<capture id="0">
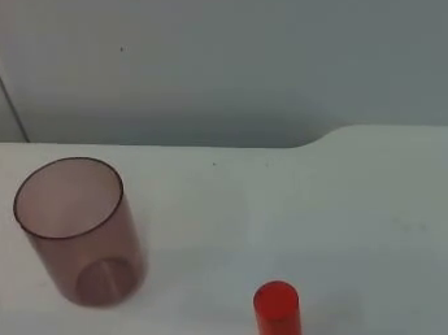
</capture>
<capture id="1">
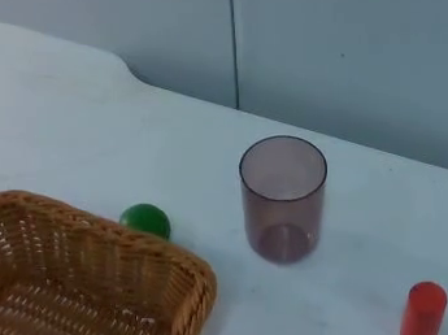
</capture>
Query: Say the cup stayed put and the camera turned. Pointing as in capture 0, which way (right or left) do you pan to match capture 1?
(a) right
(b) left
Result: (b) left
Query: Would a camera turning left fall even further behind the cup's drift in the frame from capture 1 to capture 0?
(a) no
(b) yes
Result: (a) no
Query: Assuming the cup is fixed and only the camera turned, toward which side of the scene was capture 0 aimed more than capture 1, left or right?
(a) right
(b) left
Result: (a) right
